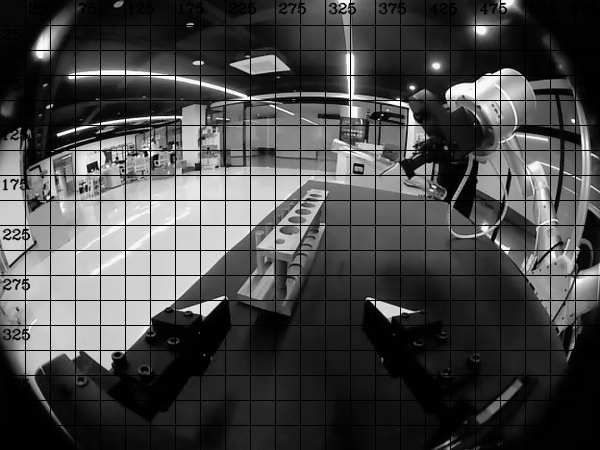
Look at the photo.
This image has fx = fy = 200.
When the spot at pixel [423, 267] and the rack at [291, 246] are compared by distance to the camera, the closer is the rack at [291, 246].
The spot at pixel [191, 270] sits one hundred fifty-five centimetres from the camera.
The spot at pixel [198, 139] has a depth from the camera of five hundred twenty-four centimetres.
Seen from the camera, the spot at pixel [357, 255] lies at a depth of thirty-four centimetres.
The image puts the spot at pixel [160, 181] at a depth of four hundred seventy-two centimetres.
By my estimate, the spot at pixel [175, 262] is one hundred sixty-one centimetres from the camera.
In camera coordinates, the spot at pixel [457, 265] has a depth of thirty centimetres.
